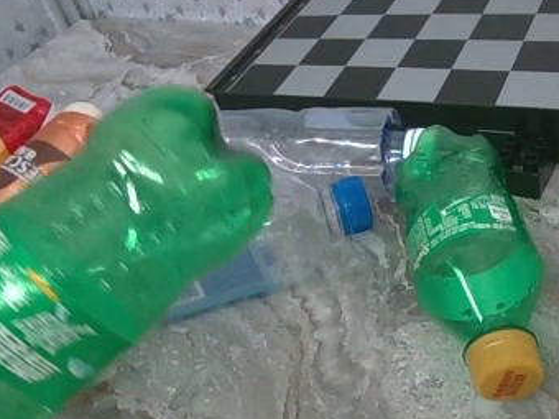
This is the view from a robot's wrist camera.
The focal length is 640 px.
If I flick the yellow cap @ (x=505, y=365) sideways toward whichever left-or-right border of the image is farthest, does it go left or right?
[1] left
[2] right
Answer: [1] left
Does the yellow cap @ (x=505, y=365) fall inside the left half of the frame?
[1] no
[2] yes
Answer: [1] no
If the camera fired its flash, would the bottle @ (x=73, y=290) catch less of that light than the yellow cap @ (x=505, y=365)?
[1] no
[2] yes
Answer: [1] no
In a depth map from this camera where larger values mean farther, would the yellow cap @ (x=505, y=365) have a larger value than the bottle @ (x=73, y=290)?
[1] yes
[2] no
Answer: [1] yes
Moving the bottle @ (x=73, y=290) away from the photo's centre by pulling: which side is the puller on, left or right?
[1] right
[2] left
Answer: [2] left
